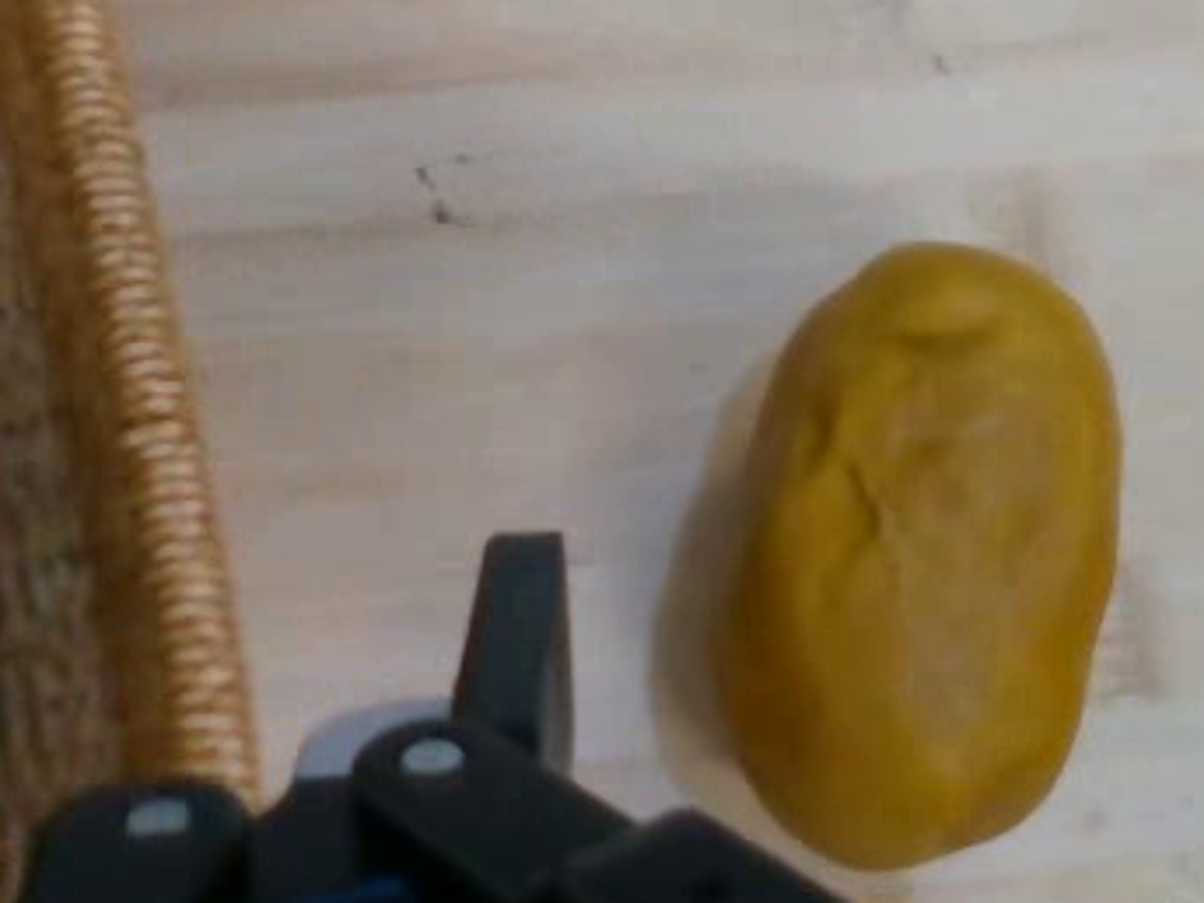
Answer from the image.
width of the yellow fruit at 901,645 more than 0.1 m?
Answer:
No.
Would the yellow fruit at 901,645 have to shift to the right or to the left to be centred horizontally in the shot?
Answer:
Left.
